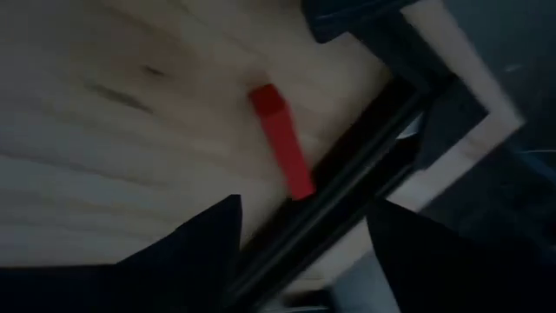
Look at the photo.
Looking through the camera, pixel 265,171 is about 19 cm away.
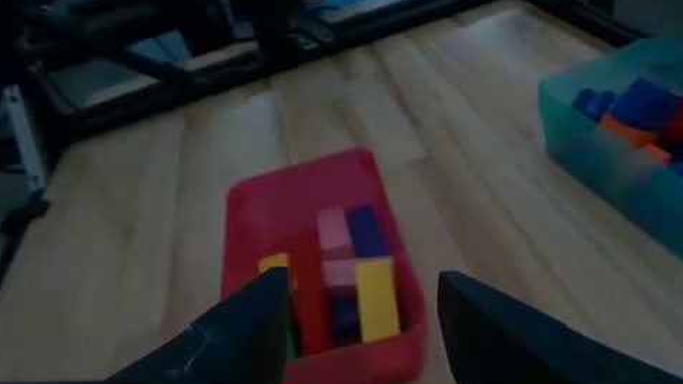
Looking through the camera, pixel 613,32 is about 54 cm away.
